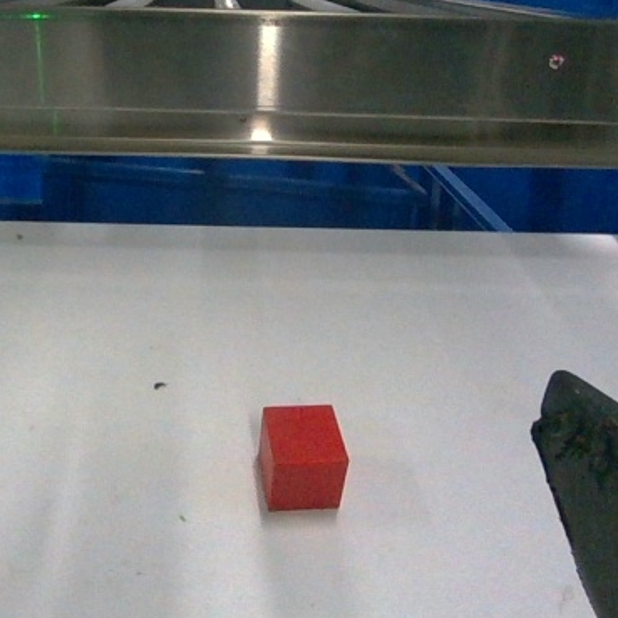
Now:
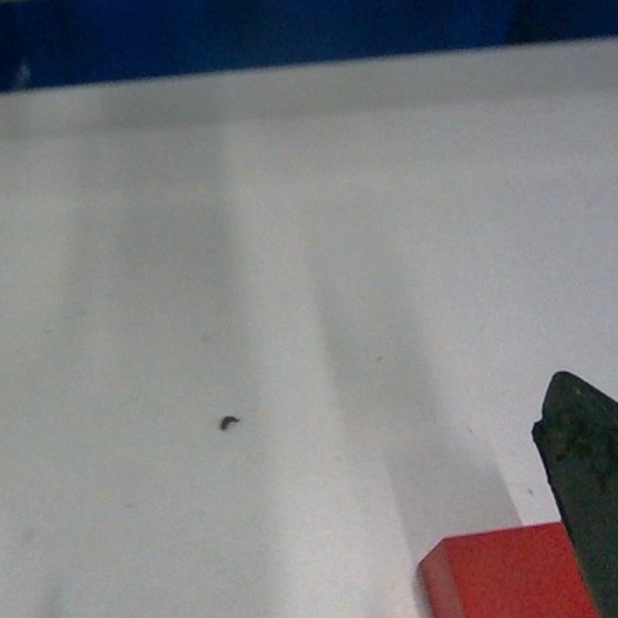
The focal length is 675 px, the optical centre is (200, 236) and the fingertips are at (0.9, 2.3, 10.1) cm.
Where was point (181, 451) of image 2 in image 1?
[129, 395]
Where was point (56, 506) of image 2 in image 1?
[50, 414]
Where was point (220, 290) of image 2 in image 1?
[165, 326]
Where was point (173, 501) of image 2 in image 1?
[120, 417]
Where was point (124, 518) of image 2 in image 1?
[92, 422]
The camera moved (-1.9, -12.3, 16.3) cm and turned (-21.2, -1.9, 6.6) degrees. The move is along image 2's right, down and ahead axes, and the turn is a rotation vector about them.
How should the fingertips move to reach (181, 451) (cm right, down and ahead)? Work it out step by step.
In image 1: (129, 395)
Lens distortion: small
Without the rotation = (129, 395) rotated by (21.2, 1.9, -6.6) degrees = (157, 148)
Shift in y = 148 - 451 = -303 px
Pixels from centre = 148 - 236 = -88 px
Depth = (focal length × move down - pixels from centre × move ahead) / shift = (675 × (-12.3) - (-88) × 16.3) / (-303) = (-8302.5 - (-1434.4)) / (-303) = -6868.1 / (-303) = 22.7 cm
Right of the camera = (x - centre x) × depth / focal length = (181 - 200) × 22.7 / 675 = -0.6 cm
Down from the camera = (y - centre y) × depth / focal length = (451 - 236) × 22.7 / 675 = 7.2 cm
Offset = (right, down, depth) - fingertips = (-0.6, 7.2, 22.7) - (0.9, 2.3, 10.1) = (-1.5, 4.9, 12.6) cm
Would the fingertips close on that exact spot? no
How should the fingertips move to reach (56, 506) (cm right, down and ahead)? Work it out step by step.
In image 1: (50, 414)
Lens distortion: small
Without the rotation = (50, 414) rotated by (21.2, 1.9, -6.6) degrees = (84, 174)
Shift in y = 174 - 506 = -332 px
Pixels from centre = 174 - 236 = -62 px
Depth = (focal length × move down - pixels from centre × move ahead) / shift = (675 × (-12.3) - (-62) × 16.3) / (-332) = (-8302.5 - (-1010.6)) / (-332) = -7291.9 / (-332) = 22.0 cm
Right of the camera = (x - centre x) × depth / focal length = (56 - 200) × 22.0 / 675 = -4.7 cm
Down from the camera = (y - centre y) × depth / focal length = (506 - 236) × 22.0 / 675 = 8.8 cm
Offset = (right, down, depth) - fingertips = (-4.7, 8.8, 22.0) - (0.9, 2.3, 10.1) = (-5.6, 6.5, 11.9) cm
Would the fingertips close on that exact spot? no
